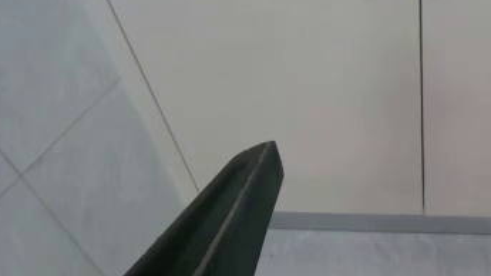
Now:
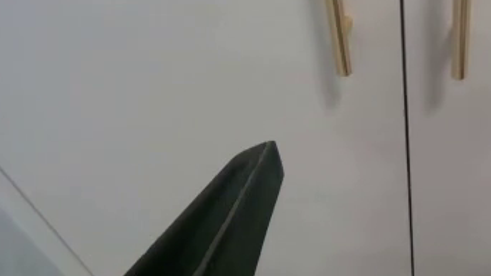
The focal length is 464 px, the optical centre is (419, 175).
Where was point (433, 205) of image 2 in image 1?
[437, 72]
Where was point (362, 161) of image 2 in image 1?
[390, 34]
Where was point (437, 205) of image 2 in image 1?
[440, 72]
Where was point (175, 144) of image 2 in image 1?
[265, 21]
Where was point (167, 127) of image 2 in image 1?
[262, 7]
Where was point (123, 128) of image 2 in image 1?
[232, 9]
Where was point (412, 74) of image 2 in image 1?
out of view
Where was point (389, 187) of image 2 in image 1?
[407, 56]
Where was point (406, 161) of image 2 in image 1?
[419, 34]
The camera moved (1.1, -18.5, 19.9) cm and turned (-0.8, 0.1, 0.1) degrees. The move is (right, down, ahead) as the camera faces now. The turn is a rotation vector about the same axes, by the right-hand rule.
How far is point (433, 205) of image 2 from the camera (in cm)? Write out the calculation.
In image 1: (437, 72)
Lens distortion: small
Without the rotation = (437, 72) rotated by (0.8, -0.1, -0.1) degrees = (436, 65)
Parallax in y = 65 - 205 = -140 px
Pixels from centre = 65 - 175 = -110 px
Depth = (focal length * move down - pixels from centre * move ahead) / parallax = (464 * (-18.5) - (-110) * 19.9) / (-140) = (-8584 - (-2189)) / (-140) = -6395 / (-140) = 45.7 cm
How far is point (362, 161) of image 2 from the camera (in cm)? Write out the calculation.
In image 1: (390, 34)
Lens distortion: small
Without the rotation = (390, 34) rotated by (0.8, -0.1, -0.1) degrees = (389, 27)
Parallax in y = 27 - 161 = -134 px
Pixels from centre = 27 - 175 = -148 px
Depth = (focal length * move down - pixels from centre * move ahead) / parallax = (464 * (-18.5) - (-148) * 19.9) / (-134) = (-8584 - (-2945.2)) / (-134) = -5638.8 / (-134) = 42.1 cm
